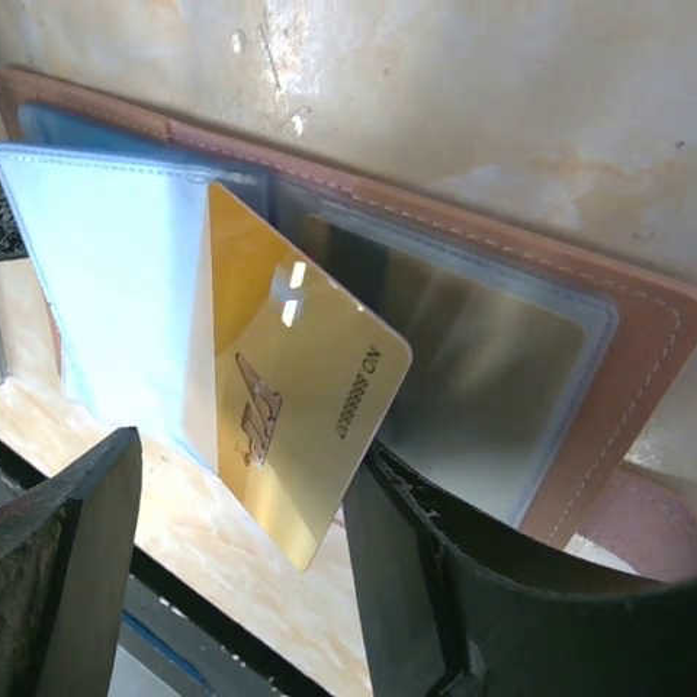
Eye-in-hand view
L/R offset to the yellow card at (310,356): 0.014 m right
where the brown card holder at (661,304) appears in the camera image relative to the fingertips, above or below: above
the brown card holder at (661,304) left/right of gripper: right
